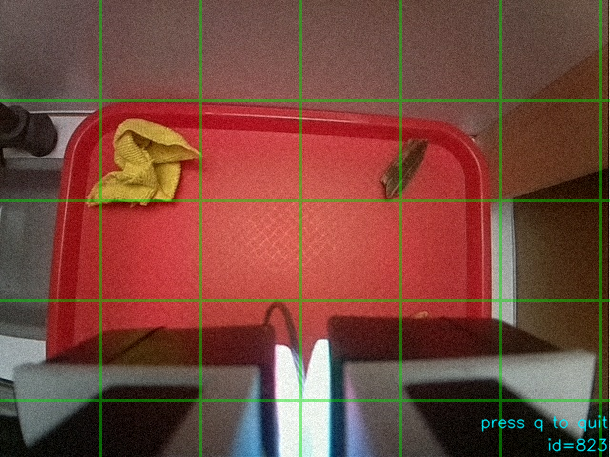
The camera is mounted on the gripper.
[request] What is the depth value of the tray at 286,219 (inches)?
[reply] about 12.1 inches
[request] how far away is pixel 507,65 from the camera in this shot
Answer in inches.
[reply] about 8.8 inches
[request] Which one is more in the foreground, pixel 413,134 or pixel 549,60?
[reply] pixel 549,60
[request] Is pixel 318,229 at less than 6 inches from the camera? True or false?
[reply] false
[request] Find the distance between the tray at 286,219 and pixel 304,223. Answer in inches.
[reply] about 0.7 inches
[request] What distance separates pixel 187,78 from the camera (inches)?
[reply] about 10.5 inches
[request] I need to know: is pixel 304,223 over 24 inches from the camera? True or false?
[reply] false
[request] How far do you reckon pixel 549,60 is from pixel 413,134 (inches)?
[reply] about 5.1 inches
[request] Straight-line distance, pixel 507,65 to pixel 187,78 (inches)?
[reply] about 10.2 inches
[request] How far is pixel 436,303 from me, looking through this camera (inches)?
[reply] about 12.2 inches
